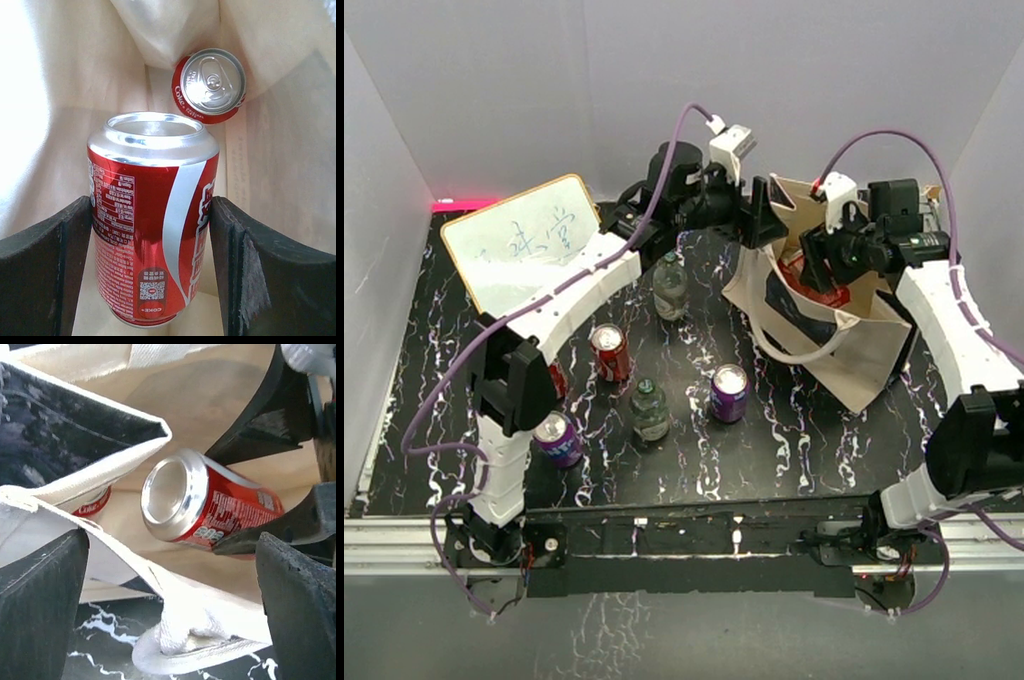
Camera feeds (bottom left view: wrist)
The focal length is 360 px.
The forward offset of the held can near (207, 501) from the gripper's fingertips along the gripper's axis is 2.3 inches.
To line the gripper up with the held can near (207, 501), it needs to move 0.9 inches right.
